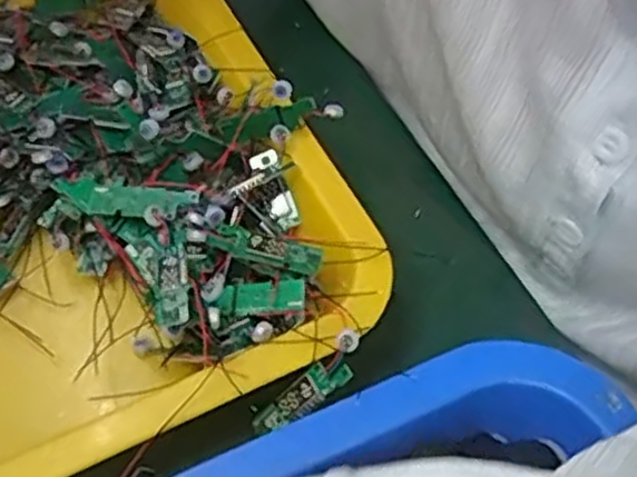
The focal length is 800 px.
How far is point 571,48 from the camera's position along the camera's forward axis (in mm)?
253

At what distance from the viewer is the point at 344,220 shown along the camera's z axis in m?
0.314

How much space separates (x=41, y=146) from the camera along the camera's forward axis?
1.088 feet

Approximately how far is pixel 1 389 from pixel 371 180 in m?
0.179

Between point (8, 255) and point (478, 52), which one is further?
point (8, 255)

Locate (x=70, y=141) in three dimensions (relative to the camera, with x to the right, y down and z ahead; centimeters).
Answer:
(-10.3, -4.0, 33.5)

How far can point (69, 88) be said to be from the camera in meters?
0.348

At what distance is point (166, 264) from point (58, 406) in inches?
2.64

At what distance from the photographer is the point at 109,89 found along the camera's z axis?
34.8 centimetres

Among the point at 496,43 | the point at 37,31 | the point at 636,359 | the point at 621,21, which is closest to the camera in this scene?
the point at 621,21

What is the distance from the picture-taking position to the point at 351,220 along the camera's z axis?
0.312m

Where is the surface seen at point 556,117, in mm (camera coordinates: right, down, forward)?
(79, -40, 263)

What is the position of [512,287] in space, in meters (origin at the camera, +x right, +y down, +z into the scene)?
(0.080, 0.020, 0.328)

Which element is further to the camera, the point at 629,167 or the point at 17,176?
the point at 17,176

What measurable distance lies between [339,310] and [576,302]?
11.3 centimetres

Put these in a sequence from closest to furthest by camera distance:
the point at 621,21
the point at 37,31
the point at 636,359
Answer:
the point at 621,21 < the point at 636,359 < the point at 37,31

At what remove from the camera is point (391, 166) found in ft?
1.208

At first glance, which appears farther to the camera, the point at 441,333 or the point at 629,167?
the point at 441,333

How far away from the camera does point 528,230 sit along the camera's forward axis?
1.003 ft

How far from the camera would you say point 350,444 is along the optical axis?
256mm

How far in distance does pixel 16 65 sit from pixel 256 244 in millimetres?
138

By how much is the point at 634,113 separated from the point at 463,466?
12.1 cm

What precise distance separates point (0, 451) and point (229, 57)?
0.189 metres
